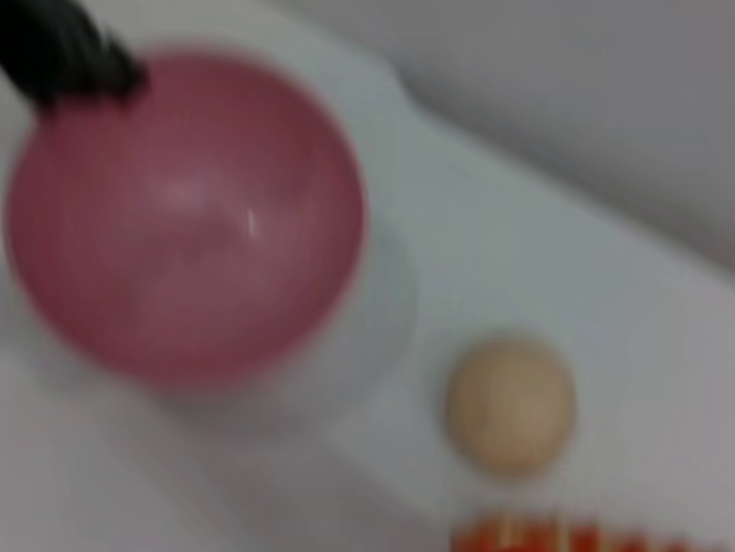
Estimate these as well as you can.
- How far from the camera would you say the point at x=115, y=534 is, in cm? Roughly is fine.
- approx. 34 cm
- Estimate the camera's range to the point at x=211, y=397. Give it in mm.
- approx. 387 mm
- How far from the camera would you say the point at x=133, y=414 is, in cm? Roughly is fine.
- approx. 38 cm
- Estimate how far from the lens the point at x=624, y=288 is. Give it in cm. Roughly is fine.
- approx. 44 cm
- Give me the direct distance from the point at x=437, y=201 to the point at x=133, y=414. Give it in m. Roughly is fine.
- approx. 0.22 m
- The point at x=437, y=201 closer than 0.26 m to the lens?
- nope
